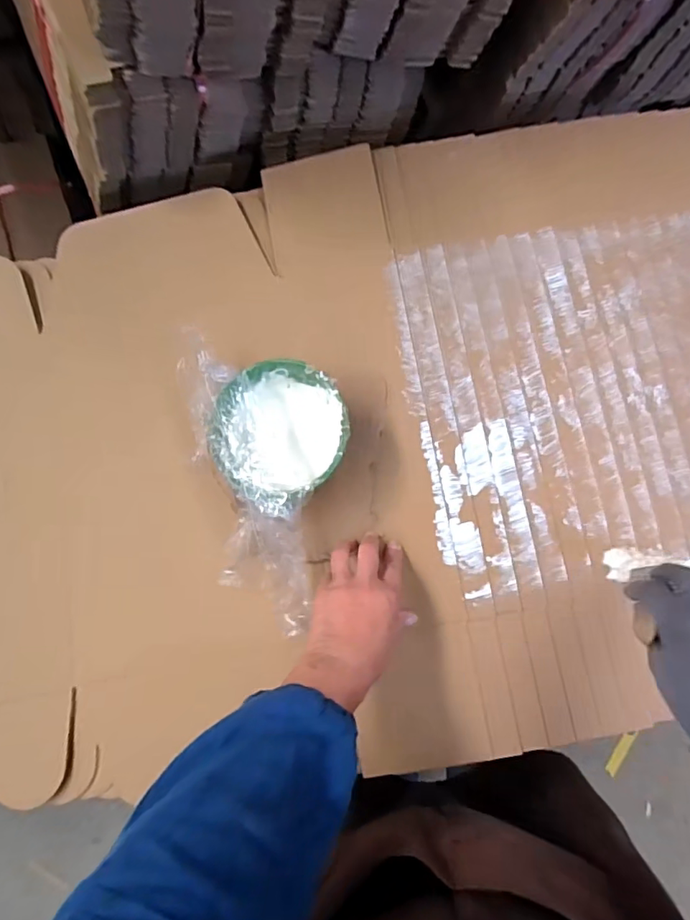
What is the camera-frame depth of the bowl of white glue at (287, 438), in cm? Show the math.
Edges: (278, 360), (278, 517)
Real size across the view ≈ 15.1 cm
Size in the image = 517 - 360 = 157 px
Focal length ≈ 530 px
Depth = focal length × real size / size in the image = 530 × 15.1 / 157 = 51.0 cm
